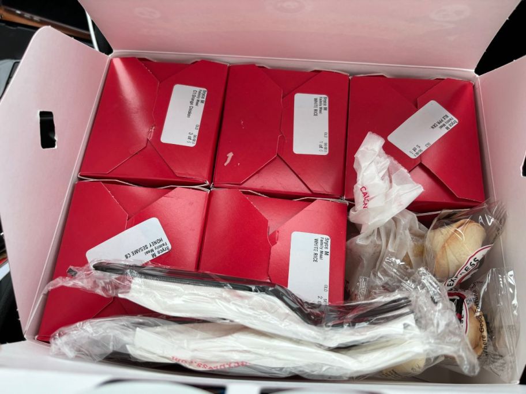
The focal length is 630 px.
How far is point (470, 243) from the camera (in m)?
0.42
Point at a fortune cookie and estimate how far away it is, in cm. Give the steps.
Position in the image: (454, 246)
Edge pixels: (434, 272), (475, 222)
Size in the image = sqrt((475 - 434)^2 + (272 - 222)^2) = 65 px
Real size: about 4.4 cm
Distance = focal length * real size / size in the image = 630 * 4.4 / 65 = 42.6 cm
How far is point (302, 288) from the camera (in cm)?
42.3
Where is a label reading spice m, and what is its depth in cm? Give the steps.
Position in the image: (134, 243)
Edge pixels: (86, 256), (165, 235)
Size in the image = sqrt((165 - 86)^2 + (256 - 235)^2) = 82 px
Real size: about 5.7 cm
Distance = focal length * real size / size in the image = 630 * 5.7 / 82 = 43.8 cm
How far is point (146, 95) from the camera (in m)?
0.48
